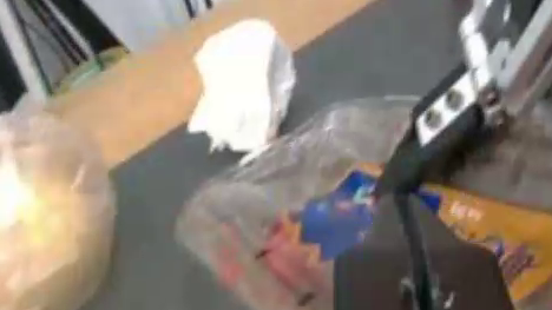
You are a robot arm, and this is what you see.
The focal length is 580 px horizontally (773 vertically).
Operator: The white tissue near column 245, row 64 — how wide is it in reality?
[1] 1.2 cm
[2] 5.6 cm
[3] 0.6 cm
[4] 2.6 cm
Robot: [2] 5.6 cm
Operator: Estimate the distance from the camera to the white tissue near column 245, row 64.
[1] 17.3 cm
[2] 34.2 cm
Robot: [2] 34.2 cm
